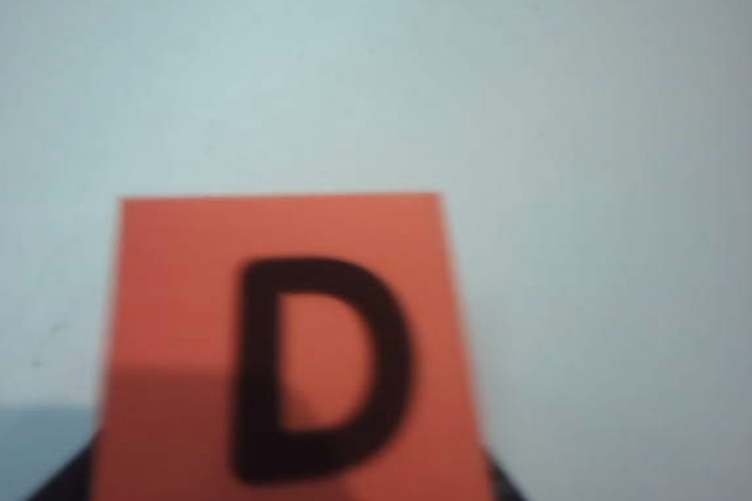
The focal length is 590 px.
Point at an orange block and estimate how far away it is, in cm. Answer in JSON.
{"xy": [287, 376], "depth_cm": 7.7}
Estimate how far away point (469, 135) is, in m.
0.171
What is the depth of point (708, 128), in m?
0.192
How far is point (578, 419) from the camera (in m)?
0.138
